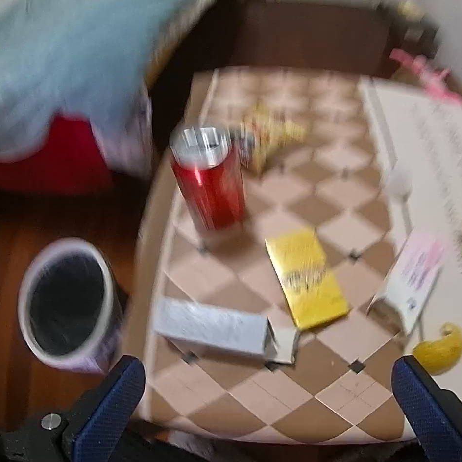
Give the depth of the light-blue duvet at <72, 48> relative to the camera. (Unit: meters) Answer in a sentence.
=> The light-blue duvet at <72, 48> sits 0.396 m from the camera.
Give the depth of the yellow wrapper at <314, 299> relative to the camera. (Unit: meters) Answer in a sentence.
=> The yellow wrapper at <314, 299> sits 0.296 m from the camera.
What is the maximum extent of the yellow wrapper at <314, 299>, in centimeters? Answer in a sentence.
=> The longest side of the yellow wrapper at <314, 299> is approximately 10.2 cm.
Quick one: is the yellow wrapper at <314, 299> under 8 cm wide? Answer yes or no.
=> yes
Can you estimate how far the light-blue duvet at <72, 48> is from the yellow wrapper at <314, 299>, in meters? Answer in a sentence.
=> The segment joining the yellow wrapper at <314, 299> and the light-blue duvet at <72, 48> has a length of 0.670 m.
